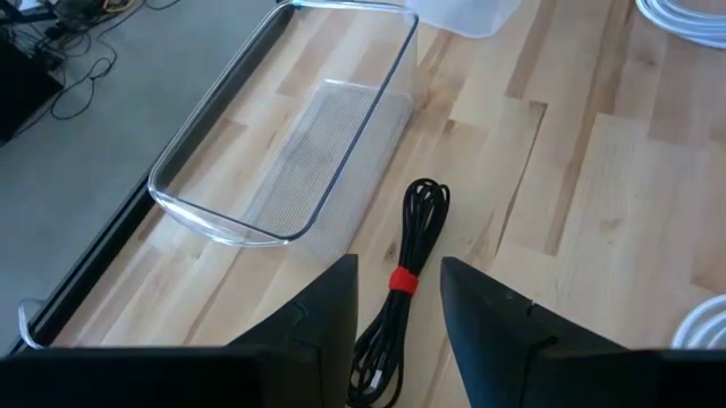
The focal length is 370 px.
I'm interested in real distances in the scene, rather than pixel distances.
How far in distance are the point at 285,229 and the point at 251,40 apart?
0.284 meters

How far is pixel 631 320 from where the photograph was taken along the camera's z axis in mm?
261

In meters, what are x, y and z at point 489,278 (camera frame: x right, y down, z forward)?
(0.030, 0.017, 0.089)

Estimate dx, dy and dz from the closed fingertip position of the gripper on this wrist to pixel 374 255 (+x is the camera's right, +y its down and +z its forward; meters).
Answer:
(-0.003, 0.024, 0.218)

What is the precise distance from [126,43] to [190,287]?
245.1cm

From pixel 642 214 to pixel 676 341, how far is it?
0.327 feet

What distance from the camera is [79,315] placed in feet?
1.200

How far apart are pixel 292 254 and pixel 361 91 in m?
0.204

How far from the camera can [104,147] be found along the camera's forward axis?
1785 millimetres

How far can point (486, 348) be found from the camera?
0.074 metres

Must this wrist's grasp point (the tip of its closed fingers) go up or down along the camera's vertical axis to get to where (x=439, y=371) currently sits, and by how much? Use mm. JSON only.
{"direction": "down", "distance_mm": 104}

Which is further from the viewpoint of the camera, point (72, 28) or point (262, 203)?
point (72, 28)

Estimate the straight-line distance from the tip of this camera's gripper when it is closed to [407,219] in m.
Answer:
0.198

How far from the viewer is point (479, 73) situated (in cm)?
39.7

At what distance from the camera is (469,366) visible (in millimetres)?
84

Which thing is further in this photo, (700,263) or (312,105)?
(312,105)

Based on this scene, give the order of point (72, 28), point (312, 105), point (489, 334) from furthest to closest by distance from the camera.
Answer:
point (72, 28) → point (312, 105) → point (489, 334)

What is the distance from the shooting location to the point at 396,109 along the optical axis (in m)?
0.399

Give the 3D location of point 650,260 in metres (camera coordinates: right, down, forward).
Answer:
(0.216, 0.040, 0.276)

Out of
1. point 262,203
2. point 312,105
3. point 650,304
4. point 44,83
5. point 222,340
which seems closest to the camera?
point 650,304

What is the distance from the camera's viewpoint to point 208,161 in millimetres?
425

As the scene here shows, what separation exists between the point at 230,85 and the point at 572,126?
392mm

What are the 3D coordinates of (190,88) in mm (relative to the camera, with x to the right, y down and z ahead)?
(-891, -597, 1842)

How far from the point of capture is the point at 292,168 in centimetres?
39.3

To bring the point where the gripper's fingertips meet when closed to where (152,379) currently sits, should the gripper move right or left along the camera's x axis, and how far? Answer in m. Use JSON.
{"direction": "left", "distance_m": 0.031}

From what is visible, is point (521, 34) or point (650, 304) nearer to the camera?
point (650, 304)

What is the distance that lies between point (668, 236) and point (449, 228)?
6.54 inches
